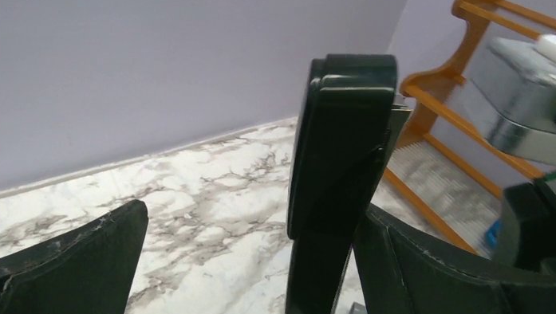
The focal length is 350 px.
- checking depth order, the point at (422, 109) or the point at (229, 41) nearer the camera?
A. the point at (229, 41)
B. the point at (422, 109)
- A
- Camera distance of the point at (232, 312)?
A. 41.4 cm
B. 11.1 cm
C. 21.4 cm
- A
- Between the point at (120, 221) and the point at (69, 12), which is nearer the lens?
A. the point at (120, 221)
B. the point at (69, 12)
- A
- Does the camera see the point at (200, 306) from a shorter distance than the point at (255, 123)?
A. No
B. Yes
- B
